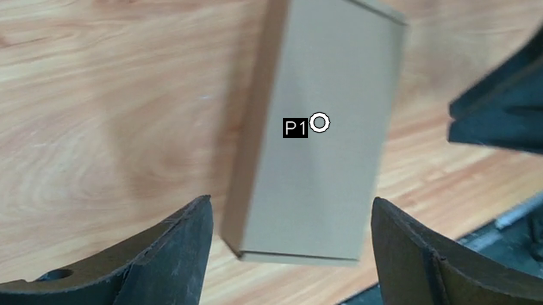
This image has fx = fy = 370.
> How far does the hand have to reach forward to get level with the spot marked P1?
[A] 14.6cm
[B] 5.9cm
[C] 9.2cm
C
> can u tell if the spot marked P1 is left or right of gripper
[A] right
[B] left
A
